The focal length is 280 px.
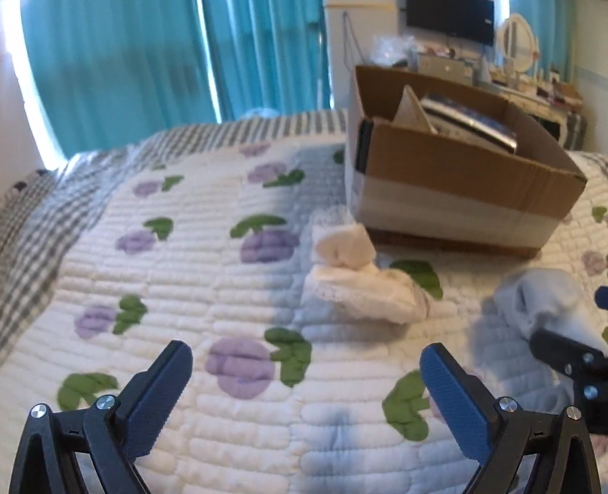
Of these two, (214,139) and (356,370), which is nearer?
(356,370)

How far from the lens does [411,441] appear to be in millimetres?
117

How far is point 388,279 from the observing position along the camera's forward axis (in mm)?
167

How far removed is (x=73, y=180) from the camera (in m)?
0.385

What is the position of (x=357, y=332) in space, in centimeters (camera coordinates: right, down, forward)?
(3.6, 5.8, 18.0)

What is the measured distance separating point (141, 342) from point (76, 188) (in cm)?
33.8

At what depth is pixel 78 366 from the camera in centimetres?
13.3

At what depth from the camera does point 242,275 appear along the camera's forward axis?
0.713 ft

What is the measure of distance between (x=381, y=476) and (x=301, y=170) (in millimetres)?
302

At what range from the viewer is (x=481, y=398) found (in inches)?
2.45

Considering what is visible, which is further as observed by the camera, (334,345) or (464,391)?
(334,345)

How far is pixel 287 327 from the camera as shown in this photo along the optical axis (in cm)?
18.6

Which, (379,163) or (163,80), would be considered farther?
(163,80)

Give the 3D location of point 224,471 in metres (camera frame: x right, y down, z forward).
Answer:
(-0.044, 0.121, 0.109)

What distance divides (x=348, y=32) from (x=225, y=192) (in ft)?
6.478

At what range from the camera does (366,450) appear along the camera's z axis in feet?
0.386

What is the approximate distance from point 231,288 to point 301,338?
0.225 feet

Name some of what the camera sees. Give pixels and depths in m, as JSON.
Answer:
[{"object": "brown corrugated cardboard box", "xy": [463, 176], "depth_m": 0.164}, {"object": "quilted white bedspread", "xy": [217, 413], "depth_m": 0.136}]
